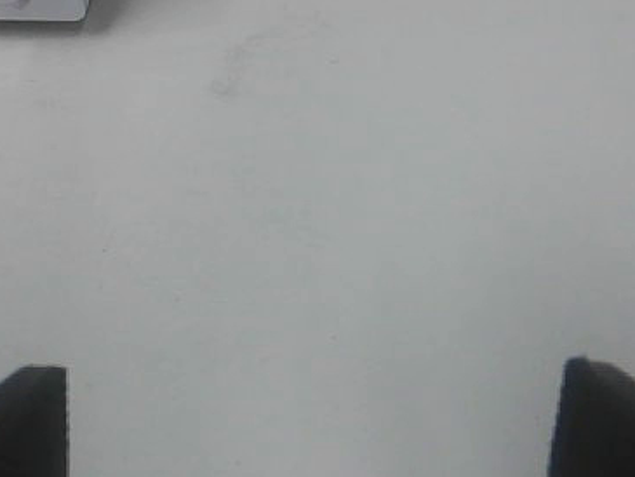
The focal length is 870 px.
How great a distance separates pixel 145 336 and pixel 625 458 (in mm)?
314

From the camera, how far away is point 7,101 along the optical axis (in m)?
0.480

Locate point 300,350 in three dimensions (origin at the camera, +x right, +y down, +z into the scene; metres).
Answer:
(-0.008, 0.050, 0.388)

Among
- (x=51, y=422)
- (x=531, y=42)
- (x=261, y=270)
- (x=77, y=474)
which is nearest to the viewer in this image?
(x=51, y=422)

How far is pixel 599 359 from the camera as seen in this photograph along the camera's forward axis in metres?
0.389

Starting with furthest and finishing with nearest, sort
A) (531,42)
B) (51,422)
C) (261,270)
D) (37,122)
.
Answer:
1. (531,42)
2. (37,122)
3. (261,270)
4. (51,422)

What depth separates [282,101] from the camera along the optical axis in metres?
0.485

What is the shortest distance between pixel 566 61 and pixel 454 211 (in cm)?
14.0

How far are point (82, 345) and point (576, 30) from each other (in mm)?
347

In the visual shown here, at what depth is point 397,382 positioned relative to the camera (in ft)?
1.247

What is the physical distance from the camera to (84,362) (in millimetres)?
383

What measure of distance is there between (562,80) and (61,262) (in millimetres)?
296

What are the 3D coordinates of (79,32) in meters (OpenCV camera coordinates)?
(-0.142, -0.123, 0.516)

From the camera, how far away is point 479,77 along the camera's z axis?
50.2 cm

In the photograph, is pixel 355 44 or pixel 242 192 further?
pixel 355 44

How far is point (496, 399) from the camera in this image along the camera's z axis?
1.235 ft

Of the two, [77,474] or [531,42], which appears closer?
[77,474]

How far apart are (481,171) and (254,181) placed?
11.9 centimetres

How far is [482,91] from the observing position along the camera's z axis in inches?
19.50

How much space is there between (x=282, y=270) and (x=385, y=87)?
5.55 inches

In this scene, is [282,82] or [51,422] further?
[282,82]

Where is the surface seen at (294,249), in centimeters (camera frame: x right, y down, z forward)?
(-1.1, 0.5, 42.3)

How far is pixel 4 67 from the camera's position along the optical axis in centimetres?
49.6
